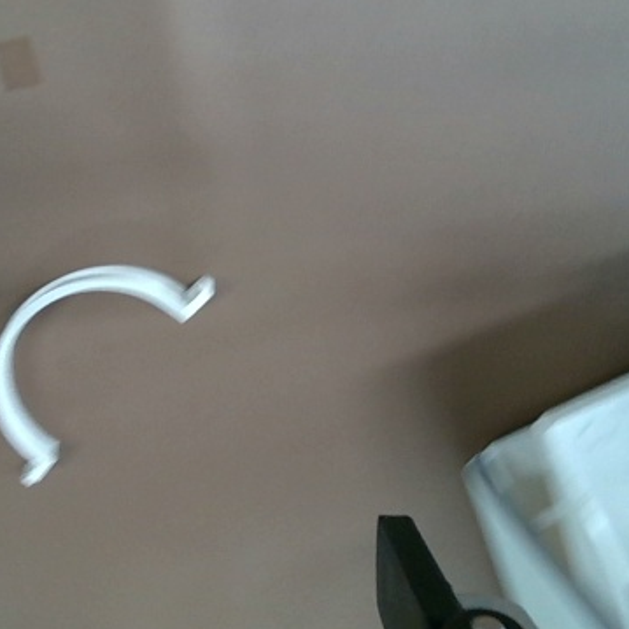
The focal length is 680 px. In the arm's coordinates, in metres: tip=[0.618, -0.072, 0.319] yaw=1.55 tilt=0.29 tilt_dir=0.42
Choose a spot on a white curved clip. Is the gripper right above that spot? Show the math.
White curved clip: pixel (179, 300)
Going straight down, the gripper lands at: (146, 205)
Gap right in the picture ≈ 0.019 m
Gap up in the picture ≈ -0.066 m
Picture right, in the arm's axes = (cos(yaw), sin(yaw)) = (cos(1.55), sin(1.55)) = (0.021, 1.000)
Picture up, in the arm's axes = (-sin(yaw), cos(yaw)) = (-1.000, 0.021)
Move = gap right · picture right + gap up · picture up = 0.019 · (0.021, 1.000) + (-0.066) · (-1.000, 0.021) = (0.066, 0.018) m
New position = tip + move = (0.618, -0.072) + (0.066, 0.018) = (0.684, -0.054) m
Distance to move = √(0.066² + 0.018²) = 0.068 m
Lined up (within 0.02 m)? 0.068 ≥ 0.02, so no
